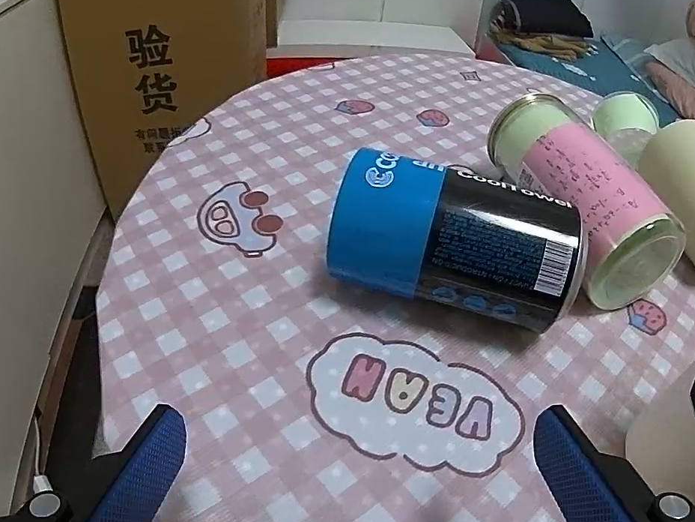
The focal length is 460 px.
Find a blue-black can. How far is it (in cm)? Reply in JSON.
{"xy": [456, 236], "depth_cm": 18.6}
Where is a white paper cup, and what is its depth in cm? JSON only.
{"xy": [668, 446], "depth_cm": 12.9}
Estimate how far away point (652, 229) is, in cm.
19.4
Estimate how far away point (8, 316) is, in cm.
70.3
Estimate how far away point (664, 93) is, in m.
1.261
